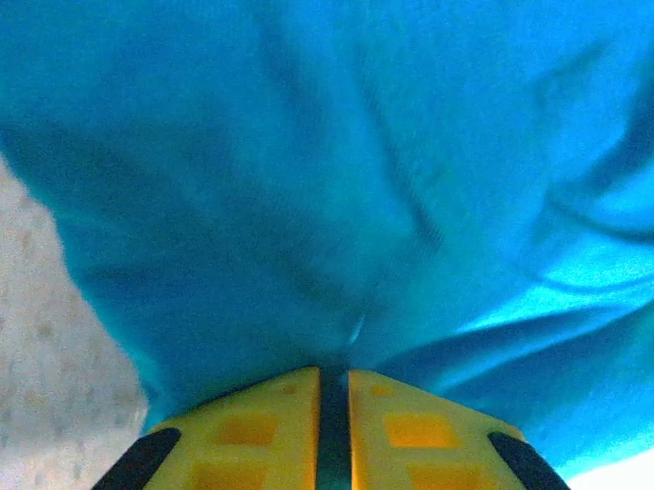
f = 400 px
Which is further into the scene, the spot at <592, 32> or the spot at <265, 60>?
spot at <592, 32>

Could you estimate how far the spot at <28, 152> is from the camera, in centimeters? A rough figure will do.
7

please estimate depth for the spot at <418, 212>
Use centimeters. A rough figure will do.
9

